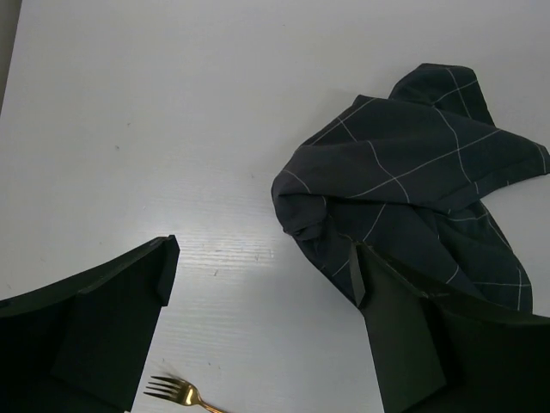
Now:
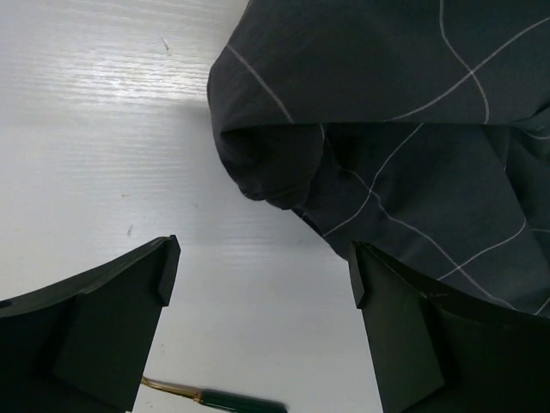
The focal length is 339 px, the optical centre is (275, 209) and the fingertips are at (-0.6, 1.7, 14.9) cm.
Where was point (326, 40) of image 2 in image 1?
[323, 163]
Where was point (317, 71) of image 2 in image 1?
[320, 174]
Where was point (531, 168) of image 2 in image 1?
[455, 238]
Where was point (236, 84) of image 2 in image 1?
[285, 179]
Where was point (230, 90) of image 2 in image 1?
[283, 181]
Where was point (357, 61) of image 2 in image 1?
[337, 170]
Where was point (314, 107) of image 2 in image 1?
[319, 187]
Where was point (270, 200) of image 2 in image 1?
[297, 234]
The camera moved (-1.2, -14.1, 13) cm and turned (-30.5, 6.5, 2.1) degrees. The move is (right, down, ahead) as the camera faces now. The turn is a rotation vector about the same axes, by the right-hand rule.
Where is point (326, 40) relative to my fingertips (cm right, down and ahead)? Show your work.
Same point in image 1: (323, 163)
Lens distortion: small
Corrected for the turn = (323, 163) rotated by (30.5, -6.5, -2.1) degrees = (285, -58)
Disparity in y = -58 − 40 = -98 px
Pixels from centre = -58 − 209 = -267 px
Depth = (focal length × move down − pixels from centre × move ahead) / disparity = (339 × (-14.1) − (-267) × 13) / (-98) = (-4779.9 − (-3471)) / (-98) = -1308.9 / (-98) = 13.4 cm
Right of the camera = (x − centre x) × depth / focal length = (326 − 275) × 13.4 / 339 = 2.0 cm
Down from the camera = (y − centre y) × depth / focal length = (40 − 209) × 13.4 / 339 = -6.7 cm
From the fingertips = (right, down, depth) − fingertips = (2.0, -6.7, 13.4) − (-0.6, 1.7, 14.9) = (2.6, -8.4, -1.5) cm
Between the fingers? no
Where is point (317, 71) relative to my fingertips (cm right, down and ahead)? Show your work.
Same point in image 1: (320, 174)
Lens distortion: small
Corrected for the turn = (320, 174) rotated by (30.5, -6.5, -2.1) degrees = (281, -41)
Disparity in y = -41 − 71 = -112 px
Pixels from centre = -41 − 209 = -250 px
Depth = (focal length × move down − pixels from centre × move ahead) / disparity = (339 × (-14.1) − (-250) × 13) / (-112) = (-4779.9 − (-3250)) / (-112) = -1529.9 / (-112) = 13.7 cm
Right of the camera = (x − centre x) × depth / focal length = (317 − 275) × 13.7 / 339 = 1.7 cm
Down from the camera = (y − centre y) × depth / focal length = (71 − 209) × 13.7 / 339 = -5.6 cm
From the fingertips = (right, down, depth) − fingertips = (1.7, -5.6, 13.7) − (-0.6, 1.7, 14.9) = (2.3, -7.3, -1.2) cm
Between the fingers? no
